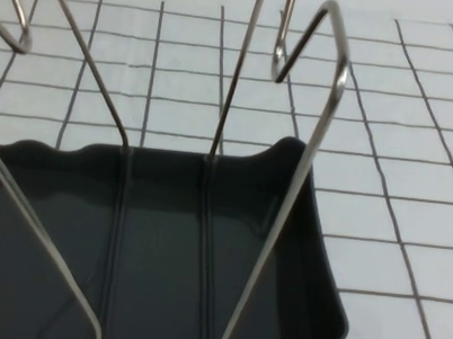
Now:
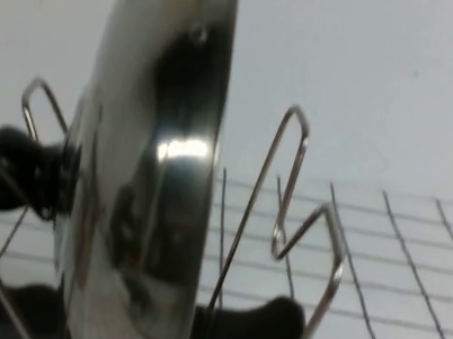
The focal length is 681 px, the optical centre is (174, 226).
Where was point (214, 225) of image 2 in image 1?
[213, 69]
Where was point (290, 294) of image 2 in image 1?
[294, 135]
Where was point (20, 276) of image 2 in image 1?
[8, 135]
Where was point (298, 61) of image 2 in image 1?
out of view
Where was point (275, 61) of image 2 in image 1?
out of view
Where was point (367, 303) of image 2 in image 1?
[377, 142]
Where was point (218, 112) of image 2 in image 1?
out of view
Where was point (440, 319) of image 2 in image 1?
out of view
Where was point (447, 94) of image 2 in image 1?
out of view
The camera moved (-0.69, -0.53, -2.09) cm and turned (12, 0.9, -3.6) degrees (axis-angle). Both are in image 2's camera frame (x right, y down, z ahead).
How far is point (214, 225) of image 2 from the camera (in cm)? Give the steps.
In image 1: (213, 69)
Lens distortion: small
With the camera's turn undone = (213, 69) rotated by (-12, -0.9, 3.6) degrees = (207, 217)
Shift in y = 217 - 225 = -8 px, too small to triangulate
Estimated depth ≈ 51.4 cm
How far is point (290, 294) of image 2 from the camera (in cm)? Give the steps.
In image 1: (294, 135)
Lens distortion: small
With the camera's turn undone = (294, 135) rotated by (-12, -0.9, 3.6) degrees = (283, 286)
Shift in y = 286 - 294 = -8 px, too small to triangulate
Estimated depth ≈ 45.7 cm
